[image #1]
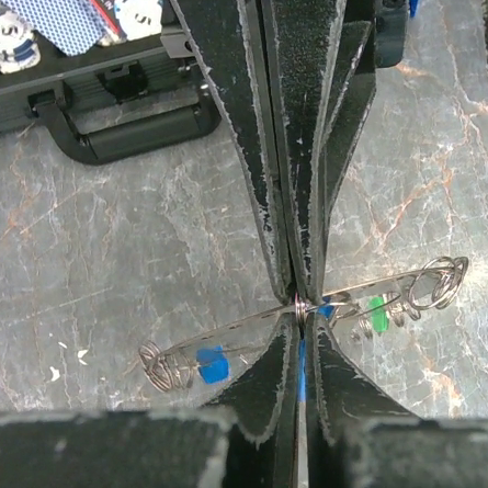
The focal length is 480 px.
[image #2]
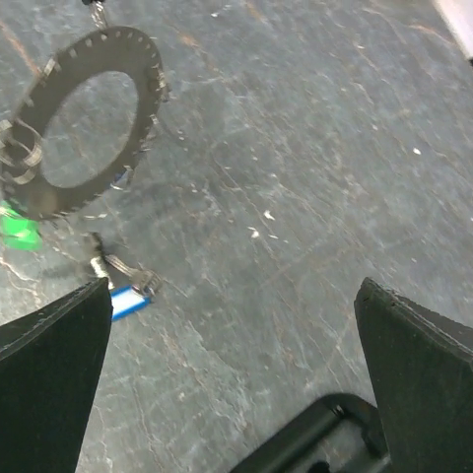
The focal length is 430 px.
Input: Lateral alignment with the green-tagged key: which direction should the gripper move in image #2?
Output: left
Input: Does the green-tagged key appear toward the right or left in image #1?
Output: right
